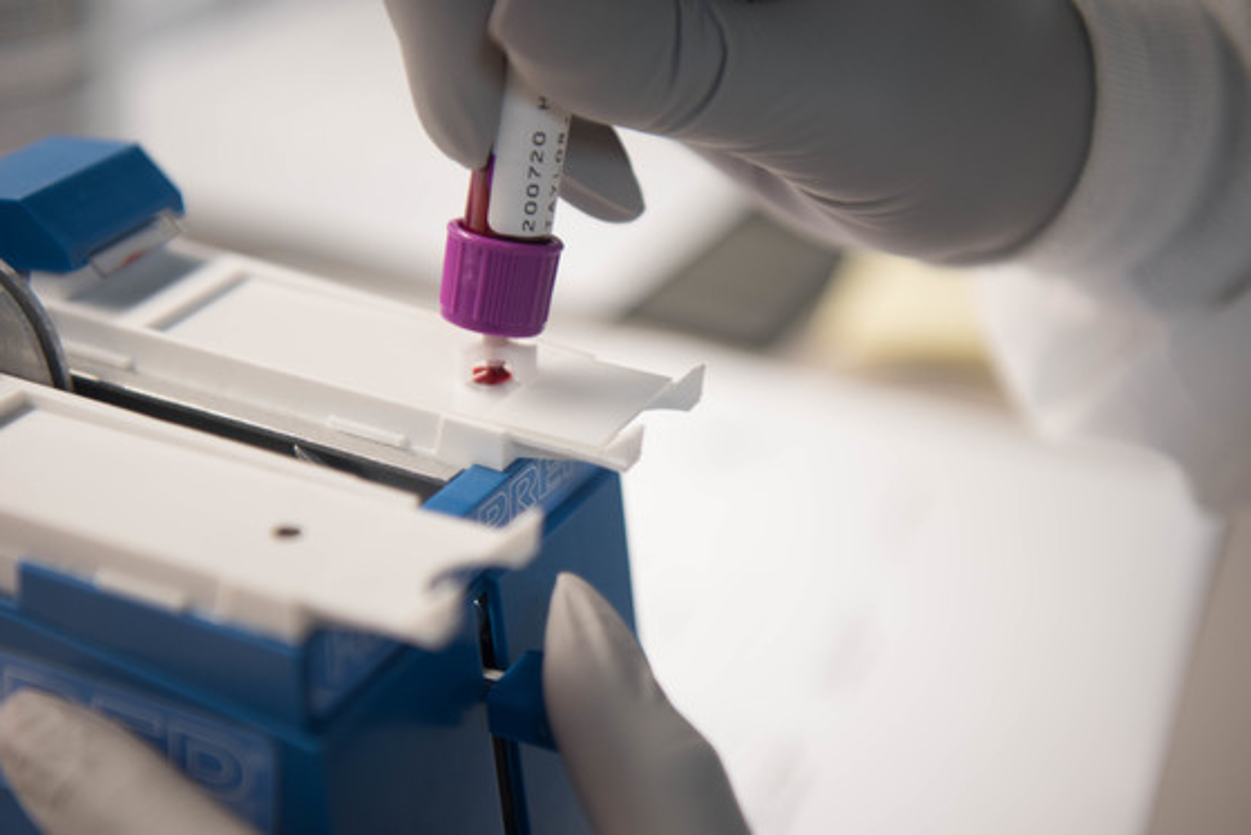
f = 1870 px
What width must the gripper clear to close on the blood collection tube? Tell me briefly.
Maybe 1.6 cm.

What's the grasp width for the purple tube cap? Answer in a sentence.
It measures about 1.6 cm.

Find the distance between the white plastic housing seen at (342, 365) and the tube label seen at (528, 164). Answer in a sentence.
That's roughly 4.1 cm.

